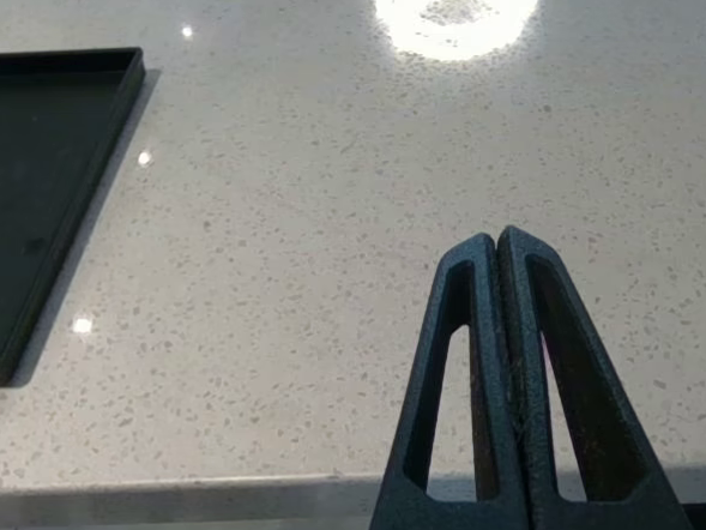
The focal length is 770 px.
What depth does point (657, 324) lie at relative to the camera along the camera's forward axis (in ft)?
1.057

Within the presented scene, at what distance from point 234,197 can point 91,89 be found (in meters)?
0.145

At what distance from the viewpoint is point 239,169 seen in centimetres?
43.1

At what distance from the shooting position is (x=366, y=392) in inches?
12.66

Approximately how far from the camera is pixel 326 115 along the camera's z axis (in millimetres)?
452

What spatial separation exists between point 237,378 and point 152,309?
6.2 cm

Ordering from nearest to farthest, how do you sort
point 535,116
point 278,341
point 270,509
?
1. point 270,509
2. point 278,341
3. point 535,116

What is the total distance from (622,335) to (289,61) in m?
0.283

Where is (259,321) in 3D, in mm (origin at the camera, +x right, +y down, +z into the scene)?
(-42, 27, 356)

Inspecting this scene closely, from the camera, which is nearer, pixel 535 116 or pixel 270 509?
pixel 270 509

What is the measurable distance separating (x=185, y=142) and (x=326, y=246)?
126 millimetres

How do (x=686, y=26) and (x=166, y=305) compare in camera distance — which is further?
(x=686, y=26)

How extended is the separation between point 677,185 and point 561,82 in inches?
4.16

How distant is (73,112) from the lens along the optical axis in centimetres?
47.9

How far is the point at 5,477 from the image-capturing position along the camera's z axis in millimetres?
321

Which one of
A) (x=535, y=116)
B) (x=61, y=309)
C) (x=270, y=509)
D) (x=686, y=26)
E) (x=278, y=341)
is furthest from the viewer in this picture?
(x=686, y=26)

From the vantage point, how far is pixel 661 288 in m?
0.335

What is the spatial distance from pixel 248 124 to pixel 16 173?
0.131 metres

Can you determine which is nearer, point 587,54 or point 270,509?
point 270,509

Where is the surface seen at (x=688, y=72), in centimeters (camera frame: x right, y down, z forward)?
(19.9, -11.4, 43.6)

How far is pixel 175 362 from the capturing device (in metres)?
0.347

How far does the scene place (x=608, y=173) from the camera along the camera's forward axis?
1.273ft

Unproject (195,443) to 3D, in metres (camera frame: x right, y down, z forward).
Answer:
(-0.064, 0.074, 0.318)
